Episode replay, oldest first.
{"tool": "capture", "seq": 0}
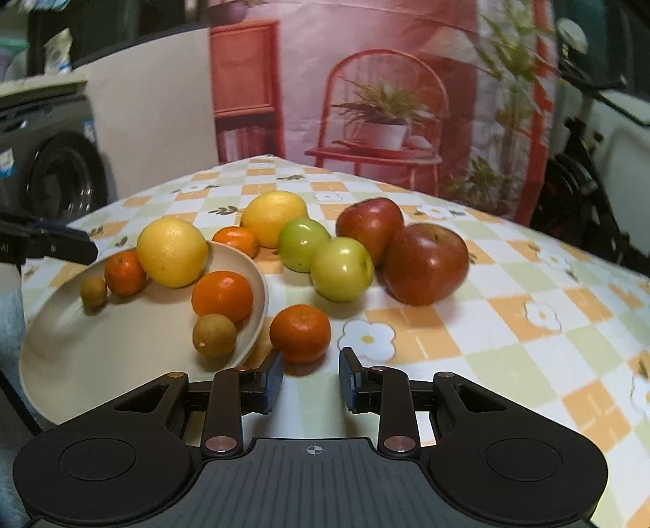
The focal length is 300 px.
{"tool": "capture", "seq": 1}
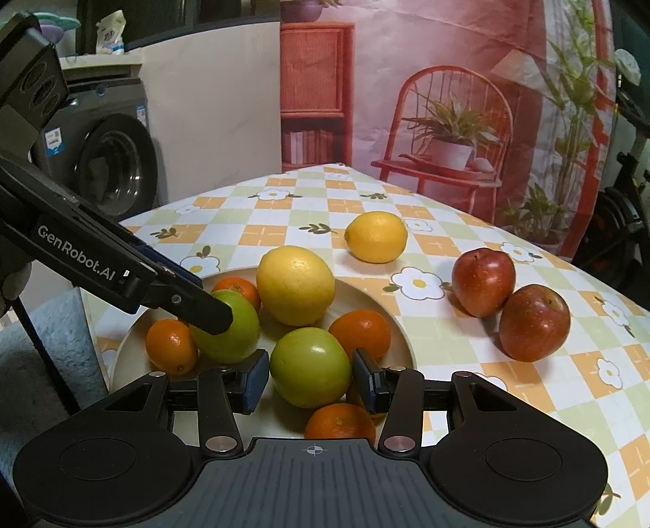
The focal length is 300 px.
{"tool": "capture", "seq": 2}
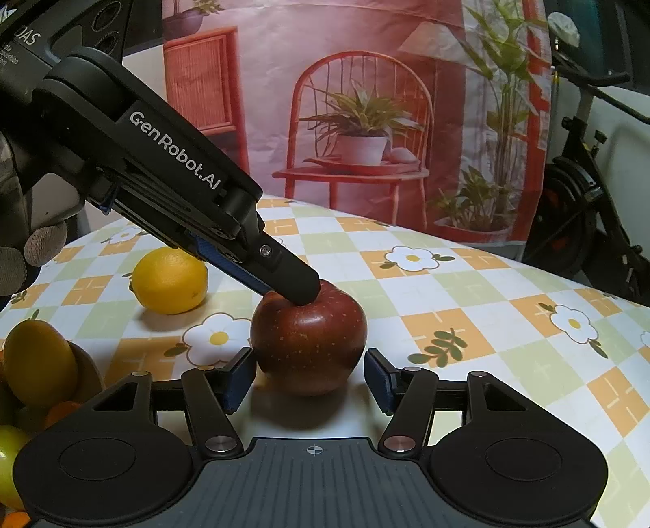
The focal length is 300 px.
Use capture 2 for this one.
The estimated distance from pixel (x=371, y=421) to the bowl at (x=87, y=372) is 17.1 centimetres.
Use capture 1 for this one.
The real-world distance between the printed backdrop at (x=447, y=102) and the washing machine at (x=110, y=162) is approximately 124.0 centimetres.
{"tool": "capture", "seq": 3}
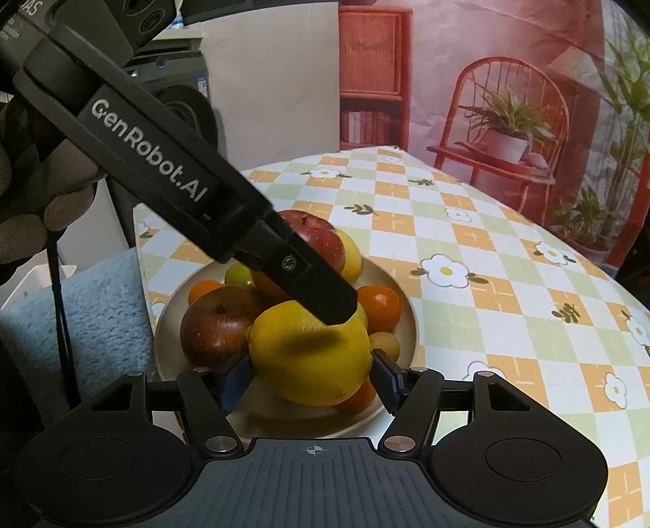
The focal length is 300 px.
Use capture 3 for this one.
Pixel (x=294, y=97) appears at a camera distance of 106.8 centimetres.
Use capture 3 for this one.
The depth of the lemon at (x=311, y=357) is 11.8 centimetres.
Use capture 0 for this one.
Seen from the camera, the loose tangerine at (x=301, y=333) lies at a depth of 14.9 centimetres.
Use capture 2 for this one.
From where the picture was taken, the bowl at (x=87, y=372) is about 14.3 centimetres away.
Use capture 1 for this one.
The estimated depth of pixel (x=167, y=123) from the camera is 106.1 centimetres.
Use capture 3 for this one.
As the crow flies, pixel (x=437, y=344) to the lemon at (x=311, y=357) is 15.2 centimetres.
